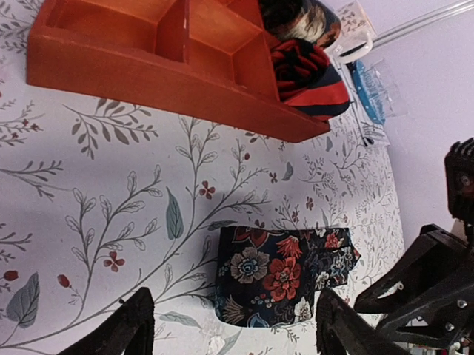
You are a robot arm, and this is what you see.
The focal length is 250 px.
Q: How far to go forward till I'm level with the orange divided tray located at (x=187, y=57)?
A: roughly 9.5 cm
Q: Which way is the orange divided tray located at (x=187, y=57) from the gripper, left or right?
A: left
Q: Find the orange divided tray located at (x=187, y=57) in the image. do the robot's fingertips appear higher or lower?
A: lower
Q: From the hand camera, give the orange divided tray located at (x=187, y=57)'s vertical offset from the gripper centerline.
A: 9.1 cm up
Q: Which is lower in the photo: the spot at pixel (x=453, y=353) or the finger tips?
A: the spot at pixel (x=453, y=353)
